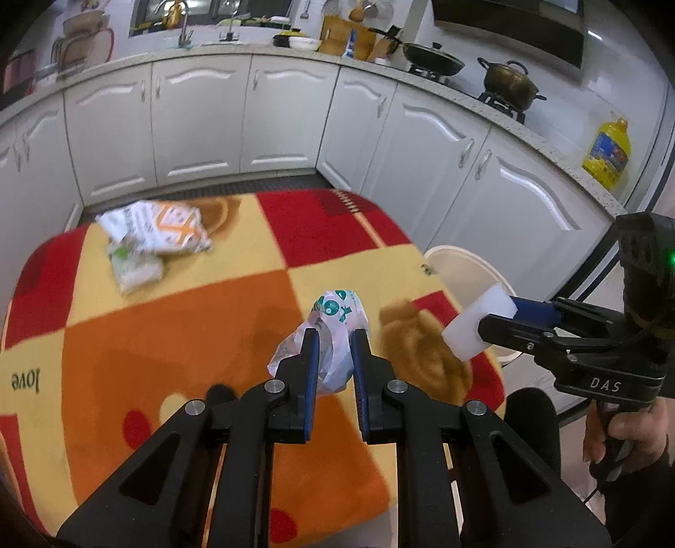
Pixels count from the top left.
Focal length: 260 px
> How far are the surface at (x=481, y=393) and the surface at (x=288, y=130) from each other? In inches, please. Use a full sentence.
The distance separating the surface at (x=481, y=393) and the surface at (x=288, y=130) is roughly 54.5in.
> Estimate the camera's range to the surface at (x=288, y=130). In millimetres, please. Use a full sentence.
The surface at (x=288, y=130) appears at a camera distance of 1206mm.
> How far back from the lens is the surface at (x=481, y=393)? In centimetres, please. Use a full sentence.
From the lens, the surface at (x=481, y=393) is about 21.2cm away.
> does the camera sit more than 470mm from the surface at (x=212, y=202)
no
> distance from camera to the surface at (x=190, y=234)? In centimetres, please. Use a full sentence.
In this image, the depth of the surface at (x=190, y=234) is roughly 23.2cm.
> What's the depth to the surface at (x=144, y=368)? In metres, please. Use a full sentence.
The estimated depth of the surface at (x=144, y=368) from the camera is 0.160m.
